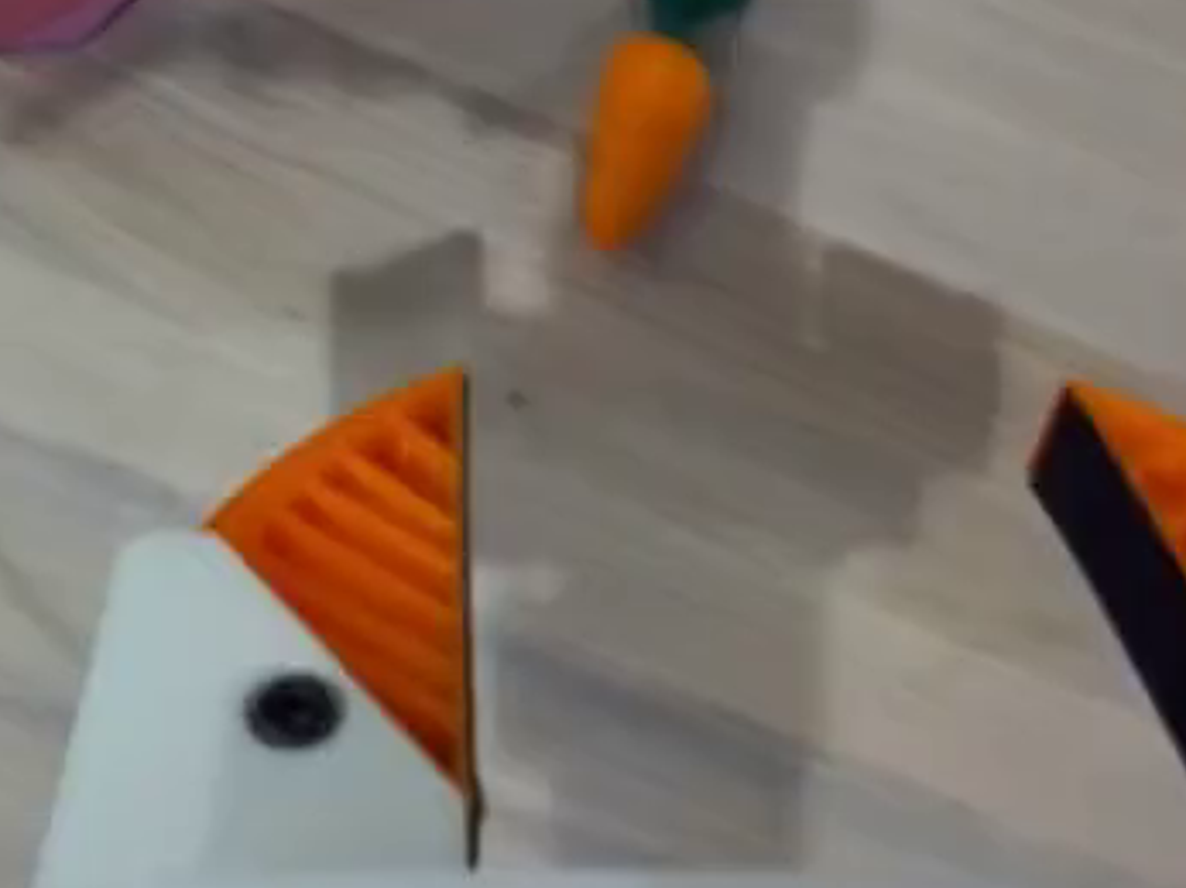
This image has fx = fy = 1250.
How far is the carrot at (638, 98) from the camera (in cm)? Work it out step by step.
Real size: about 2.9 cm
Edge pixels: (601, 91), (708, 113)
Size in the image = sqrt((708 - 601)^2 + (113 - 91)^2) = 109 px
Distance = focal length * real size / size in the image = 1250 * 2.9 / 109 = 33.3 cm
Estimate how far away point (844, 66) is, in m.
0.348
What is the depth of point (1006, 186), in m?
0.348
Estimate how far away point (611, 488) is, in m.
0.361
